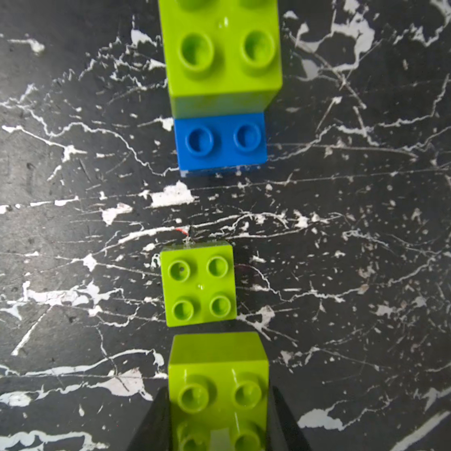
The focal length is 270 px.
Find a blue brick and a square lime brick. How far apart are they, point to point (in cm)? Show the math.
Blue brick: at (218, 142), depth ≈ 9.4 cm
Square lime brick: at (196, 269), depth ≈ 11.8 cm
Offset across the image ≈ 4.3 cm
Depth offset = 11.8 − 9.4 = 2.4 cm
Distance = √(offset across the image² + depth offset²) = √(4.3² + 2.4²) = 4.9 cm
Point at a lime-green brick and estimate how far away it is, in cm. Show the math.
Pixel: (220, 36)
Edge pixels: (165, 59), (279, 52)
Size in the image = √((279 − 165)² + (59 − 52)²) = 114 px
Real size ≈ 3.0 cm
Depth = focal length × real size / size in the image = 270 × 3.0 / 114 = 7.1 cm
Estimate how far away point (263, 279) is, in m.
0.143
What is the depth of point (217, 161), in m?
0.095
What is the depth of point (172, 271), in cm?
11.6
